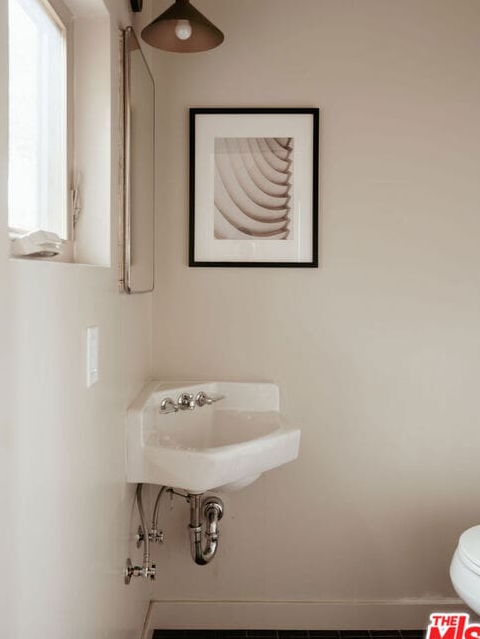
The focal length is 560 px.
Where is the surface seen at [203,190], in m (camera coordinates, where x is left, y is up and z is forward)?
(0.13, 0.47, 2.03)

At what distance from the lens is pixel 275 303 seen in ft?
6.77

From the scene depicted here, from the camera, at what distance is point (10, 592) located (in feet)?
2.55

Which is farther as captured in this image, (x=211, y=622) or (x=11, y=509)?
(x=211, y=622)

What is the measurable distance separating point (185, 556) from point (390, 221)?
1.46m

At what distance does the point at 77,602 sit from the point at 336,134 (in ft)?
5.55

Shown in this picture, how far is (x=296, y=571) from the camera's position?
2.09 metres

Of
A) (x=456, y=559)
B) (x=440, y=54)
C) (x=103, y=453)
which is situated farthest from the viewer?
(x=440, y=54)

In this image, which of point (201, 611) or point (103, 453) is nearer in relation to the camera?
point (103, 453)

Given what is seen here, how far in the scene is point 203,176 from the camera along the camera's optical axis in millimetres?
2028

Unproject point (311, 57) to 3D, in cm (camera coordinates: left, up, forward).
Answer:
(-26, 96, 202)

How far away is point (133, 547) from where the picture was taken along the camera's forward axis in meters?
1.69

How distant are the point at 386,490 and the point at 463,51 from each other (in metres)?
1.65

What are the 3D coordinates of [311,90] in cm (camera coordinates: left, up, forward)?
(-26, 84, 203)

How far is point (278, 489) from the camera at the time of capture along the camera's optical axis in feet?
6.85

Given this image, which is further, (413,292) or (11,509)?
(413,292)

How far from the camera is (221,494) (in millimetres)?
2078

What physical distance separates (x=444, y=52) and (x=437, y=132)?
0.29 meters

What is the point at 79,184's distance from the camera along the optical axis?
4.33 ft

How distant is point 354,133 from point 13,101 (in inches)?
53.2

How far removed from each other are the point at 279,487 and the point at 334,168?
1203 millimetres

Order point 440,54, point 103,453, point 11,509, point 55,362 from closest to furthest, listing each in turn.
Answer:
point 11,509 → point 55,362 → point 103,453 → point 440,54

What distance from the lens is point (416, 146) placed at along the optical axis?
203 centimetres
